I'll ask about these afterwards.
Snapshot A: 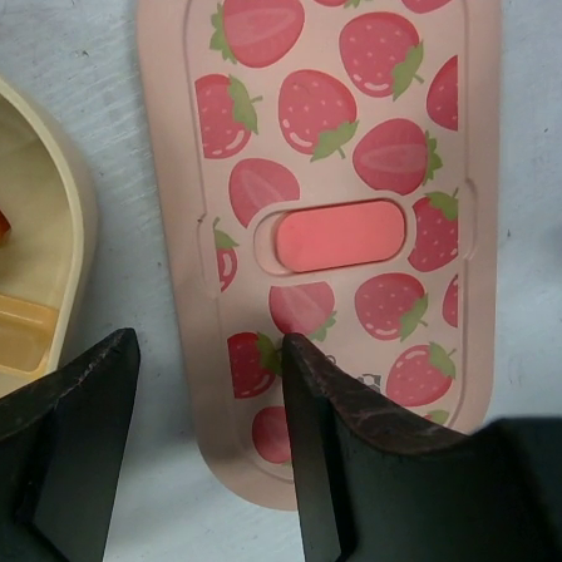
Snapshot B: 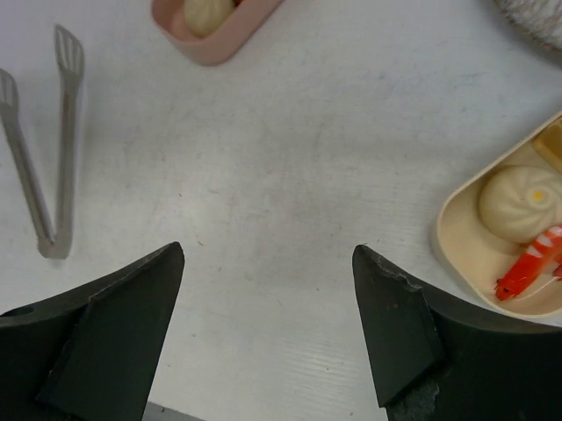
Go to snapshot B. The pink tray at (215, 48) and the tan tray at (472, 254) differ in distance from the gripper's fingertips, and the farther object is the pink tray.
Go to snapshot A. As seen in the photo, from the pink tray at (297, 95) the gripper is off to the left.
